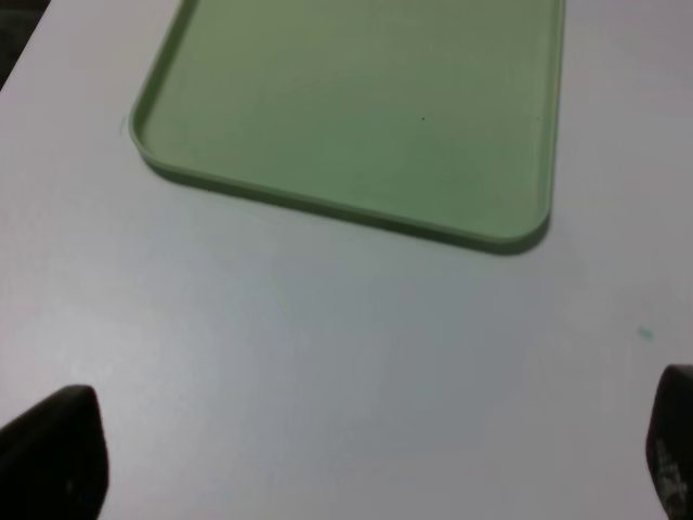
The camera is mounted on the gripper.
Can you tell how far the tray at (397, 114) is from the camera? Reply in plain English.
About 45.5 cm from the camera.

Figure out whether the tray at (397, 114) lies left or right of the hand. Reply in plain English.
Right, judging by the image.

